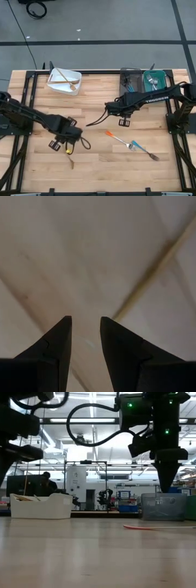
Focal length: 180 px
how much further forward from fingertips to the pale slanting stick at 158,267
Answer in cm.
5.5 centimetres
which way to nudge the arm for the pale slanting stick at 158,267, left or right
right
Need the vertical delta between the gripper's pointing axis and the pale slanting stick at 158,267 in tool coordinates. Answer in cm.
up 2.7 centimetres
